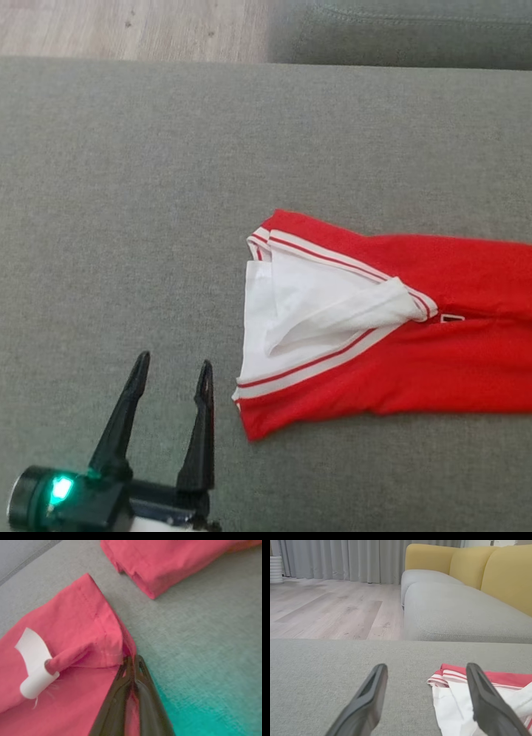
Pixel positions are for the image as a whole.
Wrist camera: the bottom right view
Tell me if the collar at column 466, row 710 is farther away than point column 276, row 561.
no
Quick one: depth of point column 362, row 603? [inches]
89 in
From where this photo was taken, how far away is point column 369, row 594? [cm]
268 cm
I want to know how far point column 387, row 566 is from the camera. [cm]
349 cm
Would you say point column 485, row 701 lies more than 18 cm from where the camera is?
no
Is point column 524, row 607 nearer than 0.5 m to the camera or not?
no
